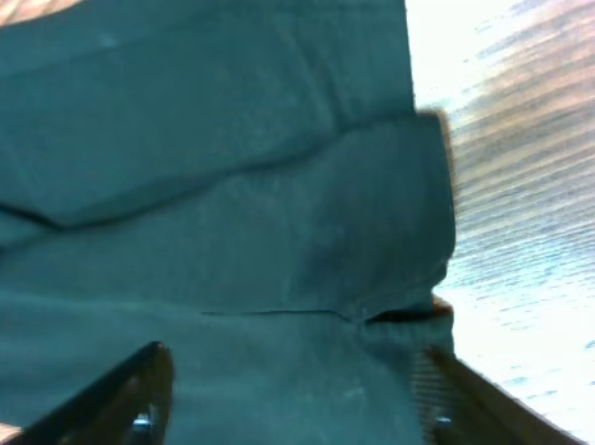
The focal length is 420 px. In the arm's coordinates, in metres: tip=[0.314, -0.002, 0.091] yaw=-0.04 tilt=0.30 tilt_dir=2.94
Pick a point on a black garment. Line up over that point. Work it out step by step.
Black garment: at (169, 177)
Going straight down, the gripper lands at: (358, 213)
Error right in the image ≈ -0.095 m
Error up in the image ≈ 0.007 m
Image right, in the arm's axes = (cos(yaw), sin(yaw)) = (cos(-0.04), sin(-0.04)) = (0.999, -0.040)
Image up, in the arm's axes = (-sin(yaw), cos(yaw)) = (0.040, 0.999)
Move = error right × image right + error up × image up = -0.095 × (0.999, -0.040) + 0.007 × (0.040, 0.999) = (-0.095, 0.011) m
New position = tip + move = (0.314, -0.002) + (-0.095, 0.011) = (0.219, 0.009) m
Length of the move = √((-0.095)² + 0.011²) = 0.096 m
Lined up already (within 0.02 m)? 0.096 ≥ 0.02, so no
